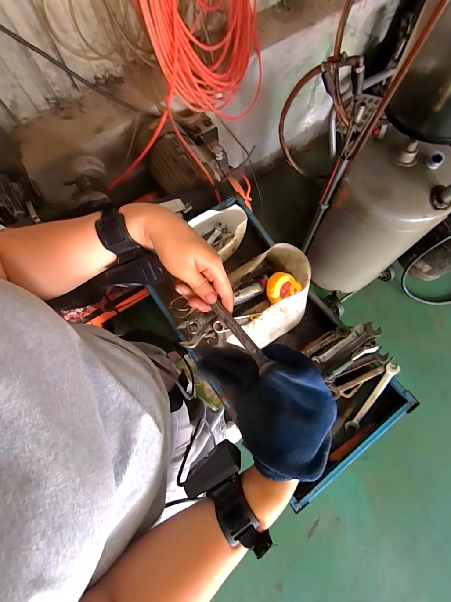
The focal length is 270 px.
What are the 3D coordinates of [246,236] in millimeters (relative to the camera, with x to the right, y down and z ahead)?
(59, -177, 739)

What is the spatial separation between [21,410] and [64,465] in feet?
0.150

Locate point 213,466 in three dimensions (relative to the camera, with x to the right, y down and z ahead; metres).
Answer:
(-0.013, 0.189, 0.298)

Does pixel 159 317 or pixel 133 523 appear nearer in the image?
pixel 133 523

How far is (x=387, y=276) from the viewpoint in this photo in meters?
1.328

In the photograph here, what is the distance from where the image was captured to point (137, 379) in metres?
0.320

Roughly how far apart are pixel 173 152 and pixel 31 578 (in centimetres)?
97.2

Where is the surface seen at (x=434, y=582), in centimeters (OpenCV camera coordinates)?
(85.3, 114.4, 100.3)

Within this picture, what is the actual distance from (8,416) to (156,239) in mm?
196

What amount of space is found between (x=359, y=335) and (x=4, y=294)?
0.623 m

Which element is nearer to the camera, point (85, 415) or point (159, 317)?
point (85, 415)

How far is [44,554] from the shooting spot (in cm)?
14.9

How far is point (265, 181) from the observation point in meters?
1.655

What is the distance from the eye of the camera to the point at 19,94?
893 millimetres

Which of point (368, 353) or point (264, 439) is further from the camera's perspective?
point (368, 353)

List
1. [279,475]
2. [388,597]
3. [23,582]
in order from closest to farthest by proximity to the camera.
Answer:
1. [23,582]
2. [279,475]
3. [388,597]

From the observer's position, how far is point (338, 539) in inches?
43.62

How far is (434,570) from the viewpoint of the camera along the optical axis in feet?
3.372

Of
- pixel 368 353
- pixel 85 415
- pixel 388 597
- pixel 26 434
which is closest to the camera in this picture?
pixel 26 434

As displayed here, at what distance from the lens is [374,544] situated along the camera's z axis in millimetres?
1034

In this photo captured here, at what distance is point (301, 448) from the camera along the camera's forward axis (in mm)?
268

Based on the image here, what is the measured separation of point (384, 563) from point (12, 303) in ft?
4.951

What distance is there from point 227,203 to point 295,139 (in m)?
1.155
